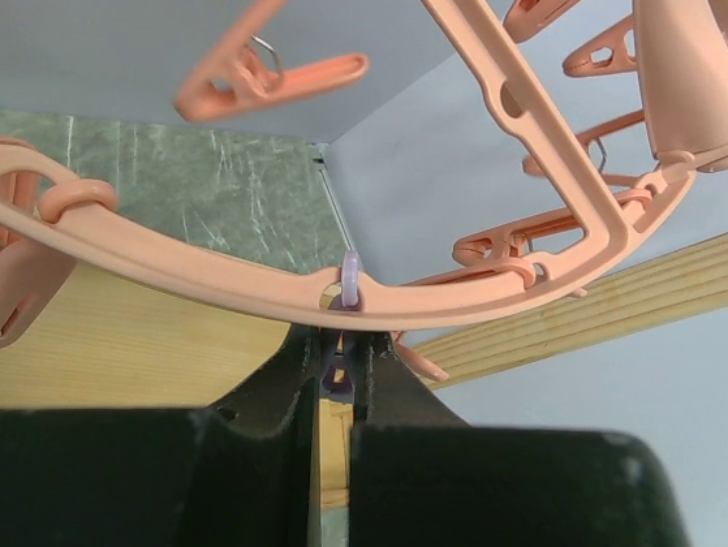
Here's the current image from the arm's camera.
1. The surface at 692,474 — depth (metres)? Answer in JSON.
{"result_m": 0.561}
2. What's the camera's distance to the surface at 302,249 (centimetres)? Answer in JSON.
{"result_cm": 65.7}
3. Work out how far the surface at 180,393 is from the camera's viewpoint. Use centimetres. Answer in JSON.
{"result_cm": 46.4}
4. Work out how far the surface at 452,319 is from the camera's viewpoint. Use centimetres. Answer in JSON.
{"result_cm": 12.4}
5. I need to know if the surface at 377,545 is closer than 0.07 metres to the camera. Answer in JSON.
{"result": true}
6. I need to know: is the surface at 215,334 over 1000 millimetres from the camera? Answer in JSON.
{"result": false}
